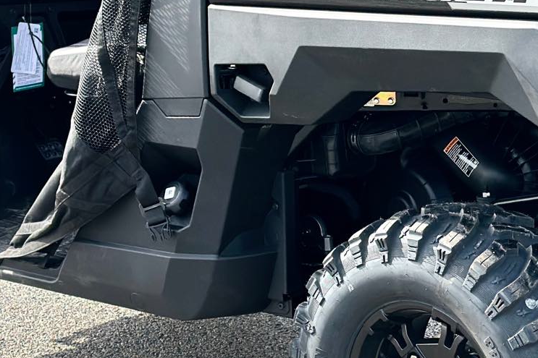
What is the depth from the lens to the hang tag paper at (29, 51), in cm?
456.2
